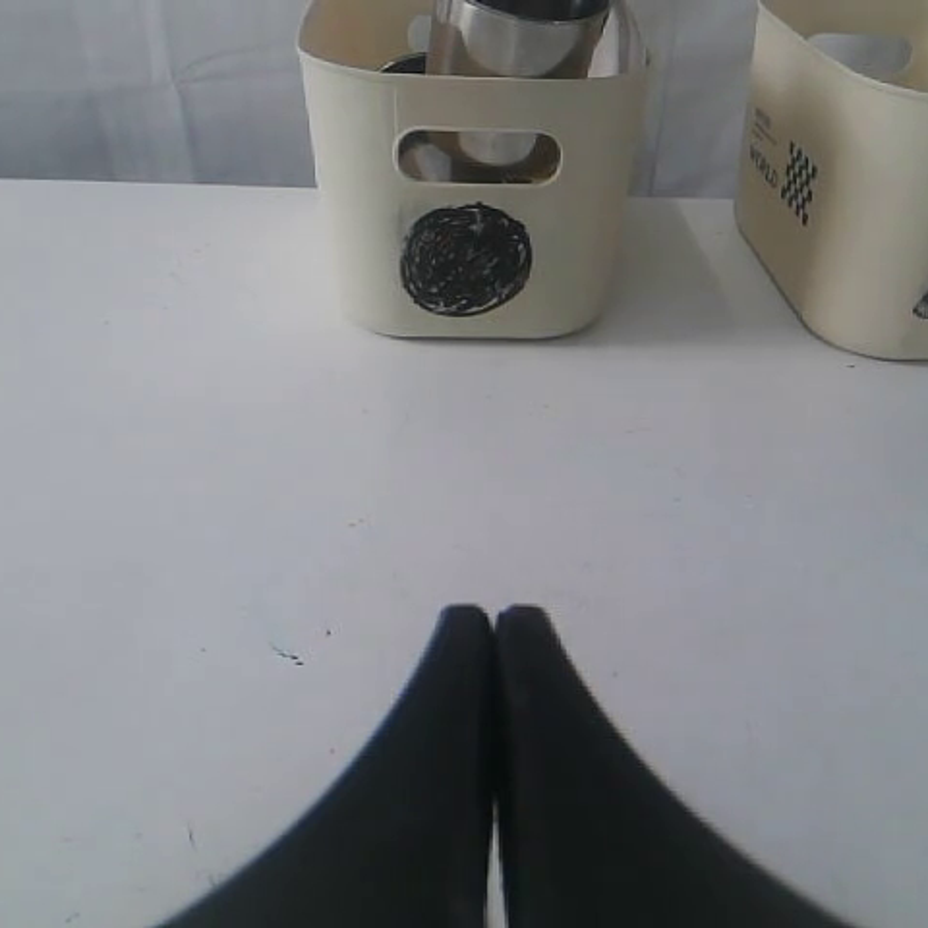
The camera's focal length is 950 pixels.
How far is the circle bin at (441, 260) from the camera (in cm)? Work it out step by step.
Physical size ≈ 15.4 cm
Opposite edges: (318, 169), (631, 169)
Size in the image = 631 − 318 = 313 px
Depth = focal length × physical size ÷ size in the image = 950 × 15.4 ÷ 313 = 46.7 cm
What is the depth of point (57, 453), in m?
0.423
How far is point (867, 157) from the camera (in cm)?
46.0
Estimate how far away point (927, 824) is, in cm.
28.7
